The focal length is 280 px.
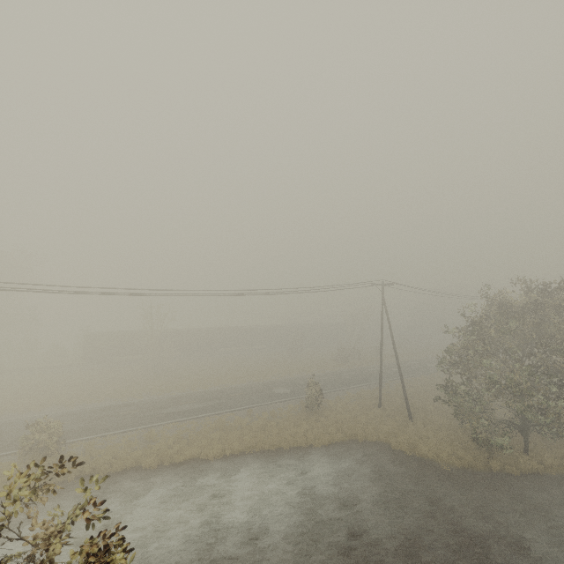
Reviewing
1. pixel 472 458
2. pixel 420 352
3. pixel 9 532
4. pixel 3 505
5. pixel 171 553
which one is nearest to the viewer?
pixel 3 505

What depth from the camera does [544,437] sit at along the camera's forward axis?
20.5 meters

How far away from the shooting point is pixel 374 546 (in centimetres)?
1193

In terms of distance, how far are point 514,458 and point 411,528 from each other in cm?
1027

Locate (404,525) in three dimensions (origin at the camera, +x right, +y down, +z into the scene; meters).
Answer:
(5.69, 11.29, 13.06)

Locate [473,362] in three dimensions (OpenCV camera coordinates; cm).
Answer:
(1217, 512, 1791)

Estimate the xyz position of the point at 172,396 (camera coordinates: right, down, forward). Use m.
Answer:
(-11.71, 12.18, 30.09)

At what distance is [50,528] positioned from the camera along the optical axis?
5578mm

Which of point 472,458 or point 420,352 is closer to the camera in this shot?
point 472,458

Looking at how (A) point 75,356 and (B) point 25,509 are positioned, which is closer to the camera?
(B) point 25,509

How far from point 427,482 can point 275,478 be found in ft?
28.8

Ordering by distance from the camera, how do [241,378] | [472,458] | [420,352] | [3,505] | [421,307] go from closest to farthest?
[3,505] < [472,458] < [241,378] < [420,352] < [421,307]

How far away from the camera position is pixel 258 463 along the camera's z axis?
18156 millimetres

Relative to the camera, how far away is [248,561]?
444 inches

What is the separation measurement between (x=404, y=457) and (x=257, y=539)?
11276 millimetres

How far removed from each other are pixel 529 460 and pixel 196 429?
74.9ft

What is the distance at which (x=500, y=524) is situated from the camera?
43.0 feet

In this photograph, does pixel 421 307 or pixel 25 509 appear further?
pixel 421 307

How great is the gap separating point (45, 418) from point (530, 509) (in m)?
28.1
